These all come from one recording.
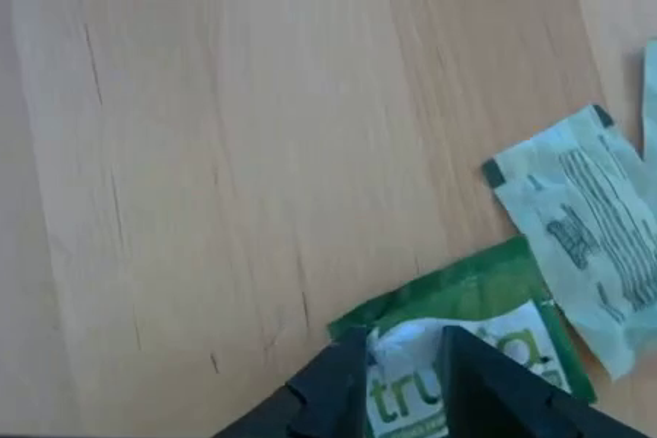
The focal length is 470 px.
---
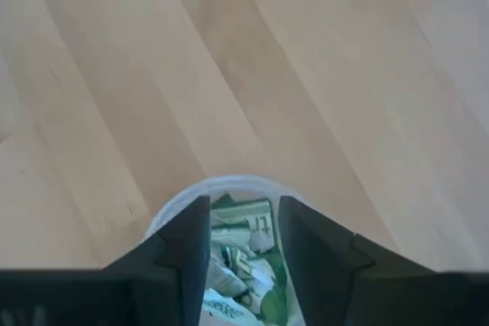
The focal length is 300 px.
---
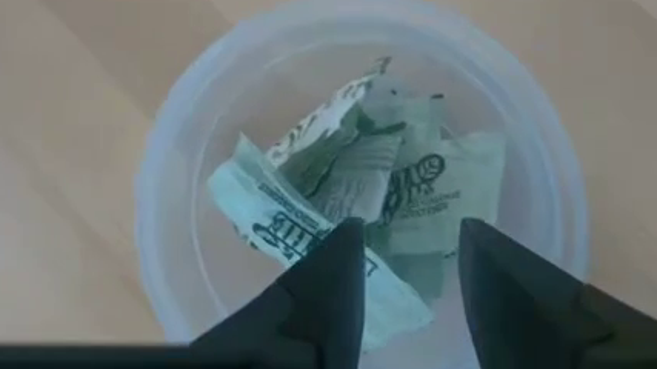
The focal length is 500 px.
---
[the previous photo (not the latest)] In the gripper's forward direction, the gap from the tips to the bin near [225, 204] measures 6.3 centimeters.
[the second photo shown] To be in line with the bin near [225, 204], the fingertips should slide 0.4 centimeters left.
